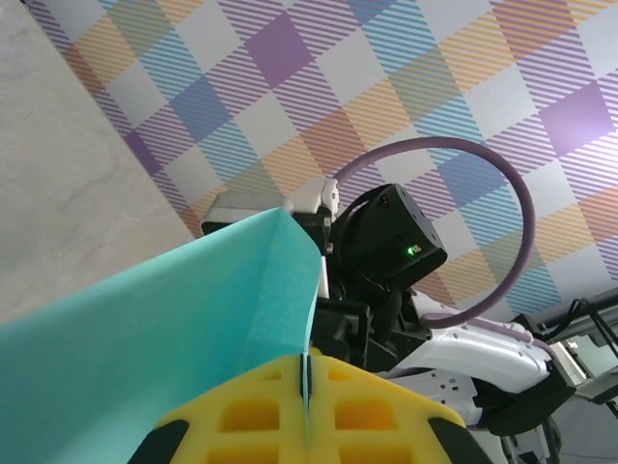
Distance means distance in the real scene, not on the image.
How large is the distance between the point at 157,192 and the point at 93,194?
14.0 cm

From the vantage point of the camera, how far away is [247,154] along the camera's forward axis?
2.331 feet

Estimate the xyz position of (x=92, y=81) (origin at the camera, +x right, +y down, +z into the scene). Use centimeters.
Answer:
(-39.6, -28.4, 70.3)

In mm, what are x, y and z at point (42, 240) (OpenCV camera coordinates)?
(-297, 8, 429)

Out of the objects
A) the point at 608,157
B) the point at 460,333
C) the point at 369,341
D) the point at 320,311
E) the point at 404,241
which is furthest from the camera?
the point at 608,157

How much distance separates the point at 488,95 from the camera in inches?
24.21

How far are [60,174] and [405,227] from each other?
46.4cm

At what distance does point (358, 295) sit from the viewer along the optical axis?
11.30 inches

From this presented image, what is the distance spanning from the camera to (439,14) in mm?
587

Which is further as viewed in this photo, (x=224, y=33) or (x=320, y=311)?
(x=224, y=33)

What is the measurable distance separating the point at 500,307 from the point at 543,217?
19.2 cm

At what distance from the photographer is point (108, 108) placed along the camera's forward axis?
71.6 cm

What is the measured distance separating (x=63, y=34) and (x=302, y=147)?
1.573 ft

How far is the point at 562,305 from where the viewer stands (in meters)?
0.721

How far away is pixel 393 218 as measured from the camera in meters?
0.255

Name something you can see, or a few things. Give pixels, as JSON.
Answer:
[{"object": "sheet", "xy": [145, 358]}]

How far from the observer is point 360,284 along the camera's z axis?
0.914 ft

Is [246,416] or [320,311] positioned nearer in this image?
[246,416]
